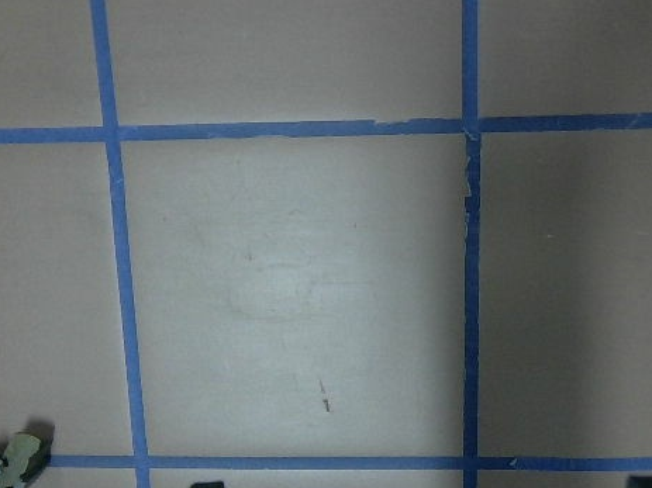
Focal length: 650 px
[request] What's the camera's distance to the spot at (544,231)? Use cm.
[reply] About 42.7cm
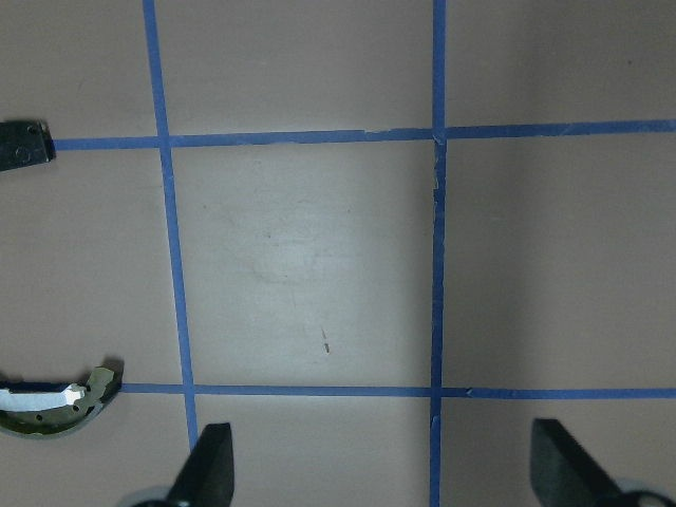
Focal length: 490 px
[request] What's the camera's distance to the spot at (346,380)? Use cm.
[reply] About 46.8cm
